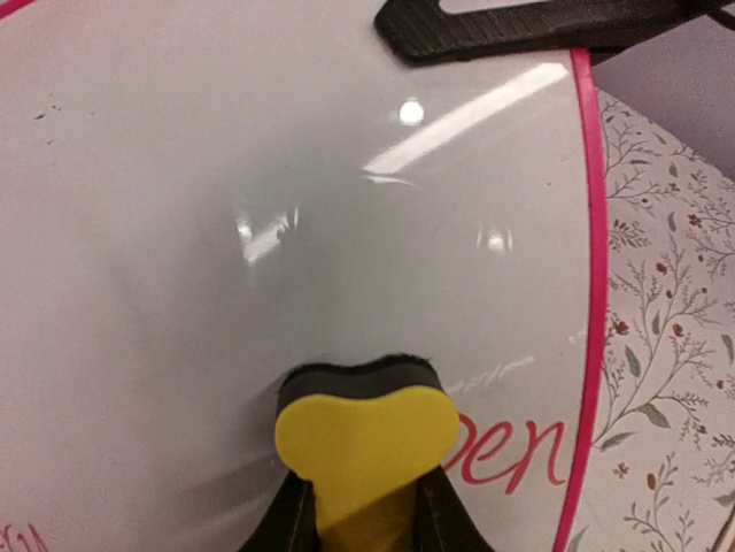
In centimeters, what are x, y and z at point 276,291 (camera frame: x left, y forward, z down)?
(2.0, 8.9, 0.5)

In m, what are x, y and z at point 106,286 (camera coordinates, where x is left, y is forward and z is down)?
(0.066, 0.086, 0.004)

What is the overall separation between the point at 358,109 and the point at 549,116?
0.048m

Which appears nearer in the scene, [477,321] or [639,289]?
[477,321]

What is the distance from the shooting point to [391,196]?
87mm

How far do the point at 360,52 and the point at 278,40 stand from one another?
0.064 ft

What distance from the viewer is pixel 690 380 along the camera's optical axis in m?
0.206

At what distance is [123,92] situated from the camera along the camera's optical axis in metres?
0.078

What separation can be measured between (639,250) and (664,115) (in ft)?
0.901

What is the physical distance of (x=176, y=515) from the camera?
98 mm

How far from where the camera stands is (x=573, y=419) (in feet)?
0.330

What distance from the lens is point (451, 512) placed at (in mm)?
70

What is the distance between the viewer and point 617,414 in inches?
7.90

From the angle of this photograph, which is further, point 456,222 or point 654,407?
point 654,407

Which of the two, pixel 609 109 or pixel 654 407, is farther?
pixel 609 109

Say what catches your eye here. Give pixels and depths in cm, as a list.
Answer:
- whiteboard (230,230): 8.5 cm
- red writing (526,460): 10.2 cm
- yellow heart-shaped eraser (365,428): 7.3 cm

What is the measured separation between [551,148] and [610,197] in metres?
0.285

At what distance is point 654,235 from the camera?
0.921ft
